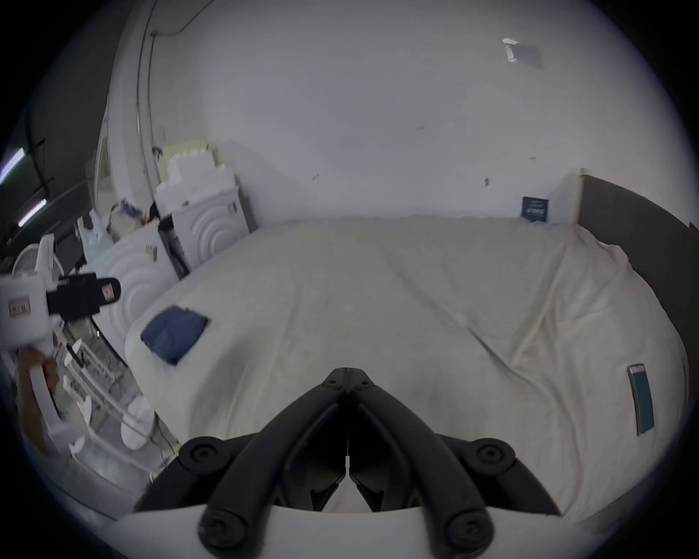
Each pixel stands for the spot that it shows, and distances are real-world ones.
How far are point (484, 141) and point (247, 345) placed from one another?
1280 millimetres

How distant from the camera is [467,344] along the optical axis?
1.044ft

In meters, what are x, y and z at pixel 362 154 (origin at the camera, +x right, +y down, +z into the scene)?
(0.071, -0.701, 1.014)

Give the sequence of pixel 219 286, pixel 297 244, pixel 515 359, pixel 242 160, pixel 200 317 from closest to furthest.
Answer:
pixel 515 359
pixel 200 317
pixel 219 286
pixel 297 244
pixel 242 160

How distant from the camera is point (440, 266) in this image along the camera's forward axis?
1.761 feet

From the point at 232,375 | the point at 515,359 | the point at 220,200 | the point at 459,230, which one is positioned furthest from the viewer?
the point at 220,200

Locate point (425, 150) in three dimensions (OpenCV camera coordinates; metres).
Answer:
(0.393, -0.670, 0.888)

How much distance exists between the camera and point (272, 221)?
1.47 m

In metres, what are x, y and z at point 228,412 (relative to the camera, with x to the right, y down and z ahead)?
(-0.211, 0.232, 0.272)

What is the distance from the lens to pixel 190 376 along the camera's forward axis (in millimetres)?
340

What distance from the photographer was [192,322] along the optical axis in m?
0.47

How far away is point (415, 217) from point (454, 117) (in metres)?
0.58

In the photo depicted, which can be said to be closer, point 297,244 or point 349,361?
point 349,361

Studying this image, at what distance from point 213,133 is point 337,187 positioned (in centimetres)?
127.6

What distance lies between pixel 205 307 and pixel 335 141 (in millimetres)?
1073

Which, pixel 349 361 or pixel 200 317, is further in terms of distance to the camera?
pixel 200 317

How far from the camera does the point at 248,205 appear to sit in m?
1.47

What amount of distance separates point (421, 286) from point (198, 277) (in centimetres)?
92.7

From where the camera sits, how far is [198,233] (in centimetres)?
101.6

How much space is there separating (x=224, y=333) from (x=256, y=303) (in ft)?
0.41

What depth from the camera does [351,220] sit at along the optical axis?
1066mm

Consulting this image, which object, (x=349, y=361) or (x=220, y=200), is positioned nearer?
(x=349, y=361)

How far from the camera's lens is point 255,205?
1.45 meters
